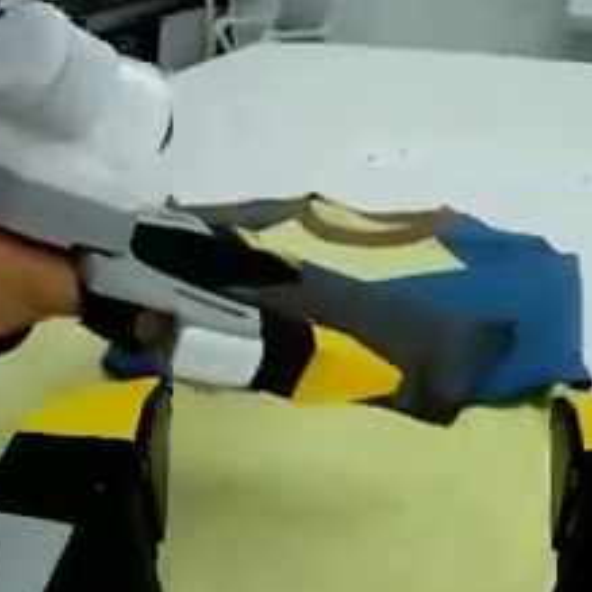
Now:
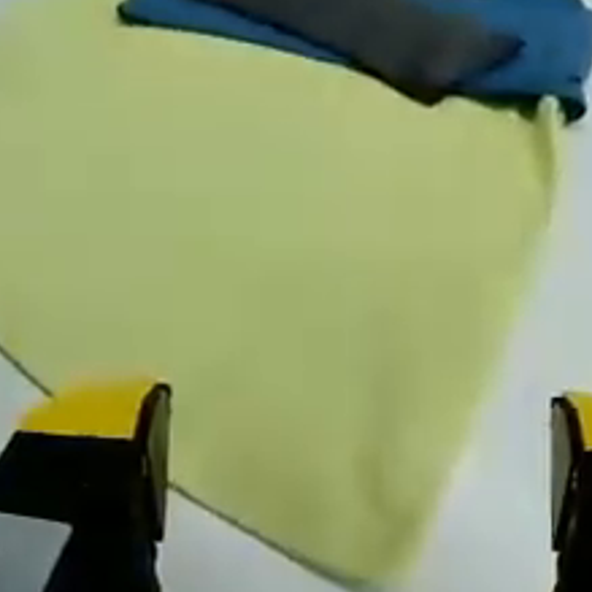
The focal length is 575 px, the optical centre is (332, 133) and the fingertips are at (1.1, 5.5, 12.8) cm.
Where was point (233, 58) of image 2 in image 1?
[234, 414]
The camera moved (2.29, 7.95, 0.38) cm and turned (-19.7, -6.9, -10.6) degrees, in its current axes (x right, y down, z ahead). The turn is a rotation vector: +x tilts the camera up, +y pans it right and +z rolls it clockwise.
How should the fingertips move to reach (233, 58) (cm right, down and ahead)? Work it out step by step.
Match in image 1: (234, 414)
Lens distortion: too large to triangulate
Estimated depth ~ 31.0 cm
Right of the camera ~ -5.4 cm
Down from the camera ~ -4.2 cm
From the fingertips = (right, down, depth) - fingertips = (-5.4, -4.2, 31.0) - (1.1, 5.5, 12.8) = (-6.5, -9.7, 18.2) cm
Is that point where the fingertips would close? no
